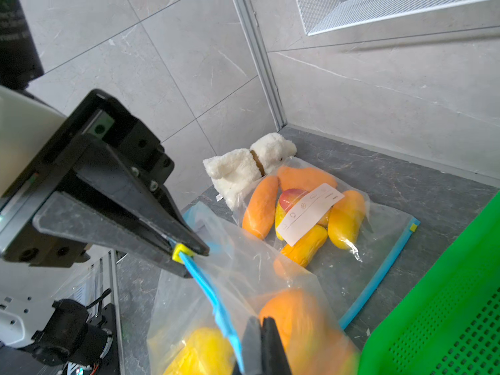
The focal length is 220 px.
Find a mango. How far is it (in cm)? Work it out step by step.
Location: (349, 209)
Opposite edges: (336, 246), (354, 191)
Size in pixels = sqrt((354 - 336)^2 + (246 - 191)^2) = 58 px
Actual size: about 10.4 cm
Depth = focal length * actual size / size in pixels = 220 * 10.4 / 58 = 39.4 cm
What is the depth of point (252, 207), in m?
0.500
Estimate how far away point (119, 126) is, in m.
0.147
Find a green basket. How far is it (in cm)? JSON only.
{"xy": [490, 331], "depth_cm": 26.8}
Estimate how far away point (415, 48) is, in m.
0.391
